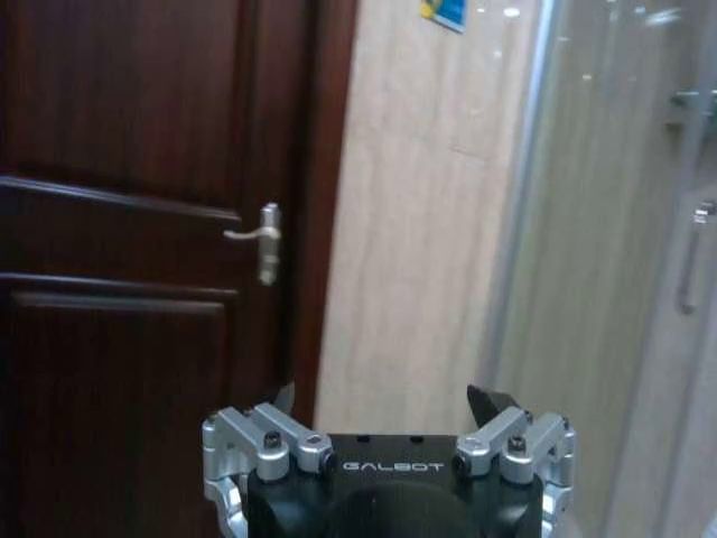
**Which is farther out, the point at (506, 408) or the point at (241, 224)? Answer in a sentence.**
That would be the point at (241, 224).

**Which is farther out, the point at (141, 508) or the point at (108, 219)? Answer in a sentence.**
That would be the point at (141, 508).

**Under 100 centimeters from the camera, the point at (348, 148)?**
yes

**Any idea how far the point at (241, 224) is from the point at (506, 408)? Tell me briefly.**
About 74.4 centimeters.

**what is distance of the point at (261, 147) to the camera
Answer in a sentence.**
I'd say 79.8 centimeters.

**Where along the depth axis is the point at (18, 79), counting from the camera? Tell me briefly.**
63.1 centimeters, roughly.

